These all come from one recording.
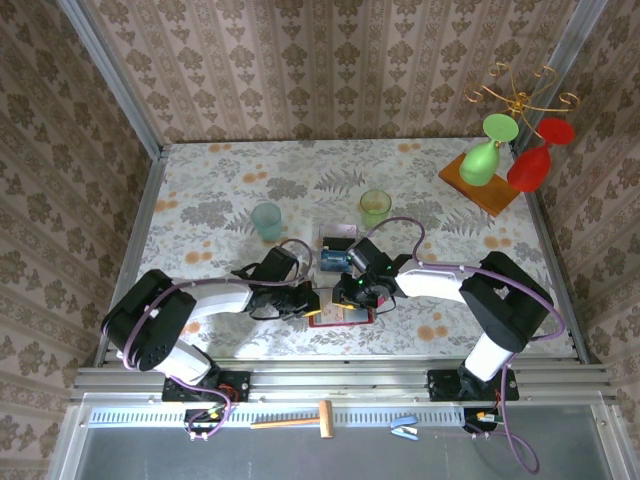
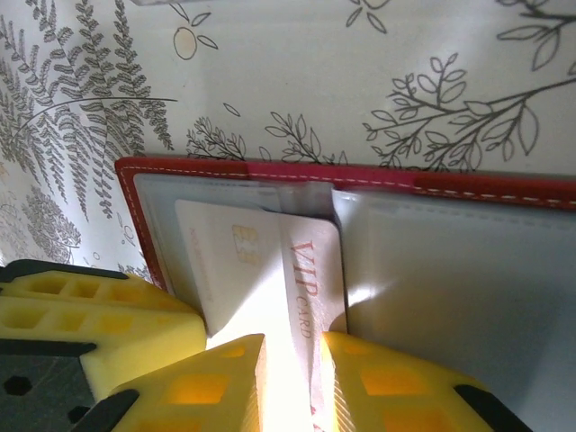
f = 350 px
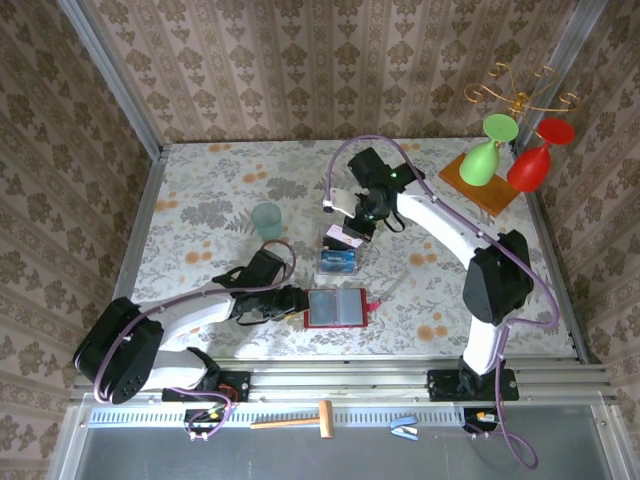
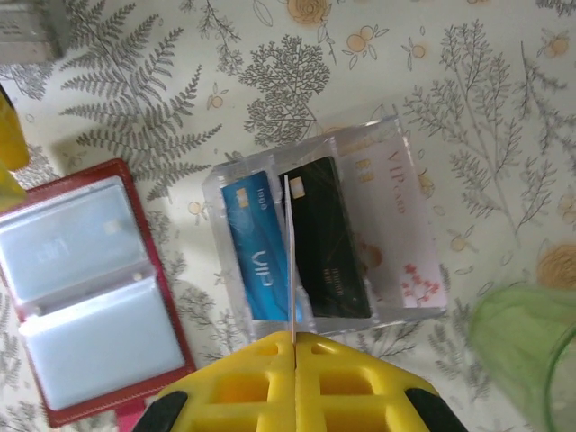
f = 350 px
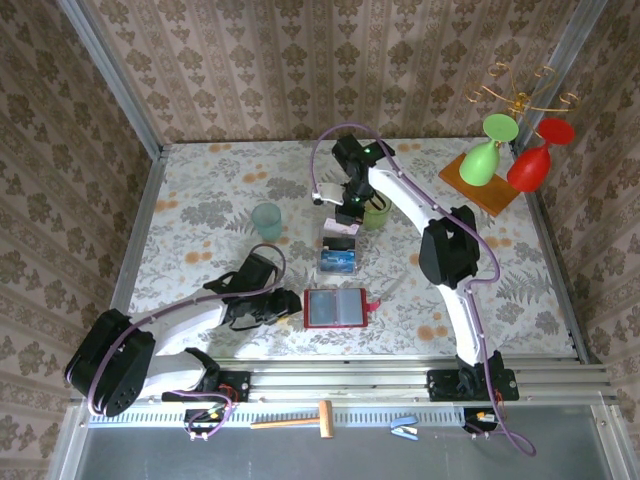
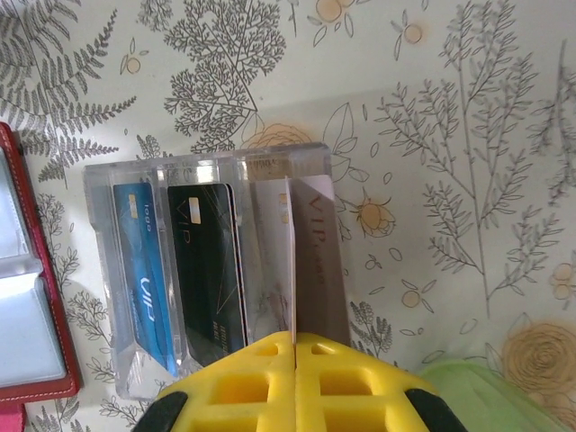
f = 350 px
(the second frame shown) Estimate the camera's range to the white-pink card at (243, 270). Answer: Maybe 10.4 cm.
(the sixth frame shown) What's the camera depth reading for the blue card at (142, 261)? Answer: Roughly 15.8 cm from the viewpoint.
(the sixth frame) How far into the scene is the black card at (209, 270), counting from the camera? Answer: The black card at (209, 270) sits about 13.0 cm away.
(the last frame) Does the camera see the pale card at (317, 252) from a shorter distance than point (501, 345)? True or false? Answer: True.
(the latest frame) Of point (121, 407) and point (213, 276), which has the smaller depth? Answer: Should be point (213, 276).
